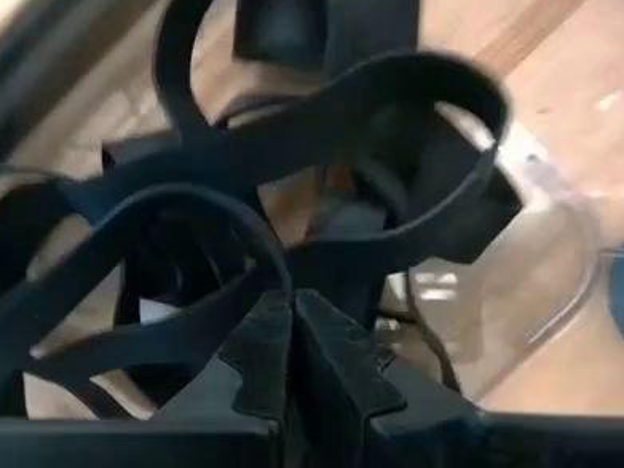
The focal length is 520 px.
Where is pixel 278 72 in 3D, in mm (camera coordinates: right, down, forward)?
(-10, -49, 155)

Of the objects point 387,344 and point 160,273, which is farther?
point 387,344

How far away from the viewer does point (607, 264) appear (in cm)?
16.3

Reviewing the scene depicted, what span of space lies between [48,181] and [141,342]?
4.6cm

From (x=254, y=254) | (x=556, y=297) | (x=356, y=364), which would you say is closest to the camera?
(x=356, y=364)

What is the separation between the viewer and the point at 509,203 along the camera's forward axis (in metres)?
0.135

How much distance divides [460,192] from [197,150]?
5.8 cm

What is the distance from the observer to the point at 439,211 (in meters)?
0.117

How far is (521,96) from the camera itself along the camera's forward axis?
16.1 cm

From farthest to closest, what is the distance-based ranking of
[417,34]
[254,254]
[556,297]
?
[556,297] > [417,34] > [254,254]

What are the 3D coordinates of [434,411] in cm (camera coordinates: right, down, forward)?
(1.4, 2.0, 6.2)

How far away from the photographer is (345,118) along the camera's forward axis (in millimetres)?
122

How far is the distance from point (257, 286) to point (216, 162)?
3.0 centimetres

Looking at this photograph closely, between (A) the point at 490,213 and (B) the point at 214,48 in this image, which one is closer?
(A) the point at 490,213

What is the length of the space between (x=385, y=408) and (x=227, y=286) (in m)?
0.060

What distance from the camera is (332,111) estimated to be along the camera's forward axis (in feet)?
0.393

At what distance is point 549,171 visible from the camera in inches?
6.35

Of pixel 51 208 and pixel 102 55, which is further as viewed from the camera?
pixel 102 55

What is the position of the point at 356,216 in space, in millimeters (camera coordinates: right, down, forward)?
(10, -4, 125)

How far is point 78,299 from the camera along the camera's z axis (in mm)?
118

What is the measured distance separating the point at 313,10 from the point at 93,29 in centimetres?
6.6

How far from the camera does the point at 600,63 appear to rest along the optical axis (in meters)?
0.161

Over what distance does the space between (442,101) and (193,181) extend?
62mm
